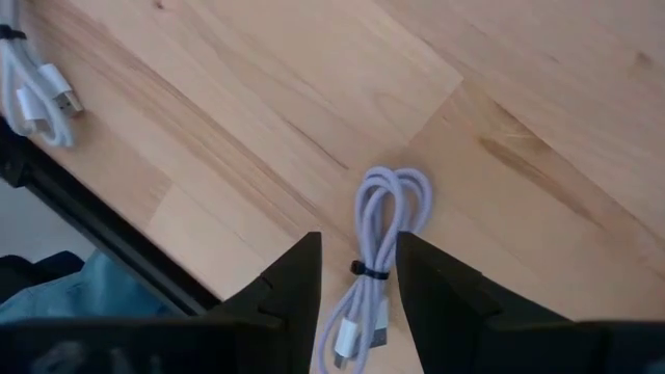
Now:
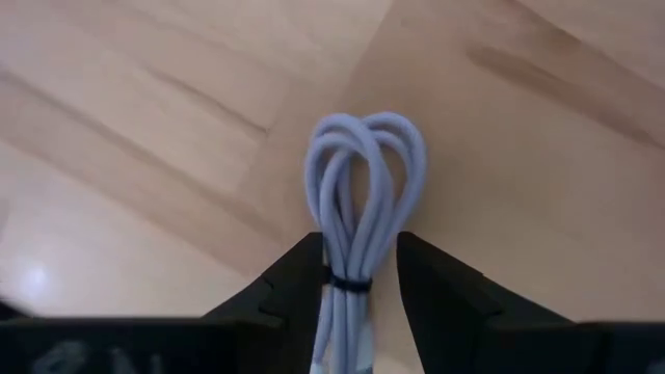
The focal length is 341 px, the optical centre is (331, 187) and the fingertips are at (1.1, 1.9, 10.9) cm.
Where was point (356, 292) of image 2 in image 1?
[380, 279]
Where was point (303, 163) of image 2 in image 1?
[356, 193]
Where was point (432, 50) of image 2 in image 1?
[461, 138]
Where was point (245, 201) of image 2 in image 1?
[325, 209]
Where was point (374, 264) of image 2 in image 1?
[392, 262]
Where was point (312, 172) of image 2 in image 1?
[360, 200]
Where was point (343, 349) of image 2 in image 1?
[369, 316]
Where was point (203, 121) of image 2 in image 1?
[308, 154]
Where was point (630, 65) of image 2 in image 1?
[582, 170]
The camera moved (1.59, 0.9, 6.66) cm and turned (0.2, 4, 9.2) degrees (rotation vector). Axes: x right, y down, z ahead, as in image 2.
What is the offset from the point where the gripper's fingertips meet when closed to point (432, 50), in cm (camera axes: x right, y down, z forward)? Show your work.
Same point in image 1: (461, 138)
Lens distortion: small
Without the rotation = (461, 138) rotated by (-0.2, -4, -9.2) degrees = (425, 123)
Shift in y = 123 - 50 = 73 px
Pixels from centre = 123 - 187 = -64 px
Depth = (focal length * move down - pixels from centre * move ahead) / shift = (341 * 0.9 - (-64) * 6.66) / 73 = (306.9 - (-426.24)) / 73 = 733.14 / 73 = 10.0 cm
Right of the camera = (x - centre x) * depth / focal length = (432 - 331) * 10.0 / 341 = 3.0 cm
Down from the camera = (y - centre y) * depth / focal length = (50 - 187) * 10.0 / 341 = -4.0 cm
Offset = (right, down, depth) - fingertips = (3.0, -4.0, 10.0) - (1.1, 1.9, 10.9) = (1.9, -5.9, -0.9) cm
If I closed now, would that point be between the fingertips? no
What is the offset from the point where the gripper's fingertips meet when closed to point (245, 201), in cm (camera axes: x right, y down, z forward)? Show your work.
Same point in image 1: (325, 209)
Lens distortion: small
Without the rotation = (325, 209) rotated by (-0.2, -4, -9.2) degrees = (305, 213)
Shift in x = 305 - 245 = 60 px
Pixels from centre = 305 - 331 = -26 px
Depth = (focal length * move right - pixels from centre * move ahead) / shift = (341 * 1.59 - (-26) * 6.66) / 60 = (542.19 - (-173.16)) / 60 = 715.35 / 60 = 11.9 cm
Right of the camera = (x - centre x) * depth / focal length = (245 - 331) * 11.9 / 341 = -3.0 cm
Down from the camera = (y - centre y) * depth / focal length = (201 - 187) * 11.9 / 341 = 0.5 cm
Offset = (right, down, depth) - fingertips = (-3.0, 0.5, 11.9) - (1.1, 1.9, 10.9) = (-4.1, -1.4, 1.0) cm
If I closed now, would that point be between the fingertips? maybe
